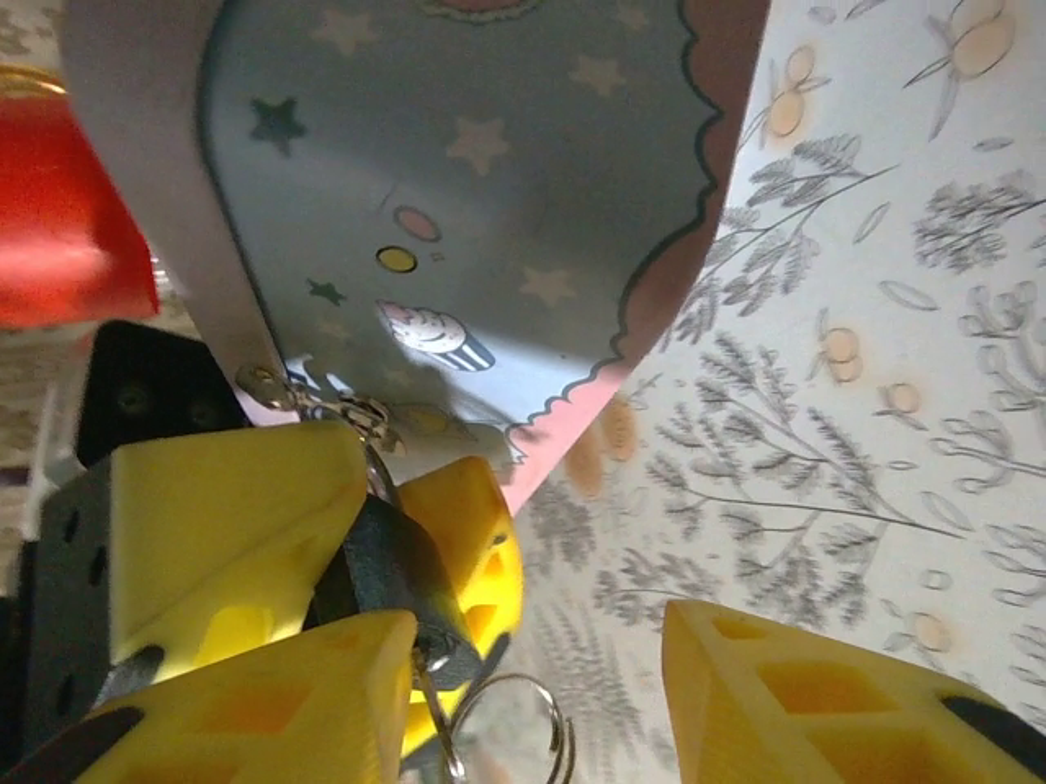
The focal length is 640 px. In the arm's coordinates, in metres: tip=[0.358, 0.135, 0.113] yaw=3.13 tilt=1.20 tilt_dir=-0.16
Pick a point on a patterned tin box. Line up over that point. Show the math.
Patterned tin box: at (491, 196)
Spot straight below the gripper: (995, 505)
Offset right in the image ~ 0.000 m
Offset up in the image ~ 0.062 m
Image right, in the arm's axes = (cos(yaw), sin(yaw)) = (cos(3.13), sin(3.13)) = (-1.000, 0.012)
Image up, in the arm's axes = (-sin(yaw), cos(yaw)) = (-0.012, -1.000)
Move = offset right * image right + offset up * image up = 0.000 * (-1.000, 0.012) + 0.062 * (-0.012, -1.000) = (-0.001, -0.062) m
Goal = tip + move = (0.358, 0.135) + (-0.001, -0.062) = (0.357, 0.073) m
Length of the move = sqrt((-0.001)**2 + (-0.062)**2) = 0.062 m
Lined up before the move (within 0.02 m)? 0.062 >= 0.02, so no
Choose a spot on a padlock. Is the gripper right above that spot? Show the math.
Padlock: at (386, 565)
Spot straight below the gripper: (995, 505)
Offset right in the image ~ -0.016 m
Offset up in the image ~ 0.007 m, after correcting for the viewing angle (in raw pixels, the point is below the landing spot)
Image right, in the arm's axes = (cos(yaw), sin(yaw)) = (cos(3.13), sin(3.13)) = (-1.000, 0.012)
Image up, in the arm's axes = (-sin(yaw), cos(yaw)) = (-0.012, -1.000)
Move = offset right * image right + offset up * image up = -0.016 * (-1.000, 0.012) + 0.007 * (-0.012, -1.000) = (0.016, -0.007) m
Goal = tip + move = (0.358, 0.135) + (0.016, -0.007) = (0.374, 0.128) m
Length of the move = sqrt(0.016**2 + (-0.007)**2) = 0.017 m
Lined up (within 0.02 m)? 0.017 < 0.02, so yes
